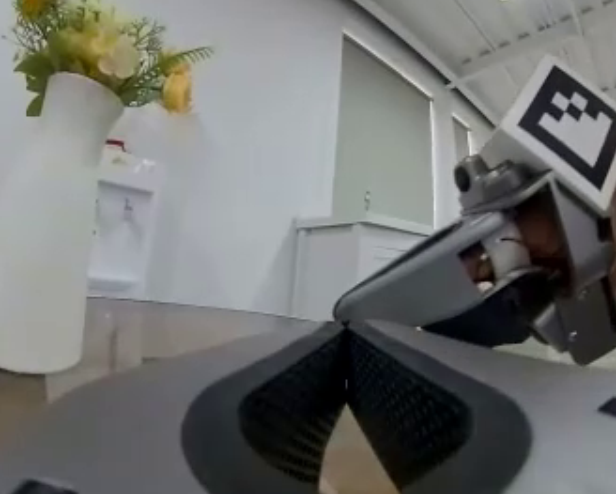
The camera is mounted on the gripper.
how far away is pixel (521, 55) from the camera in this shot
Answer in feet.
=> about 6.6 feet
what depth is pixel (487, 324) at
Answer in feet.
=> about 0.5 feet
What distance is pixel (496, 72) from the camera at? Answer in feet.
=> about 8.5 feet
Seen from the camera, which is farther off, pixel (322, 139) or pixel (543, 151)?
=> pixel (322, 139)
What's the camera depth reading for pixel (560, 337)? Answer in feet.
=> about 0.4 feet
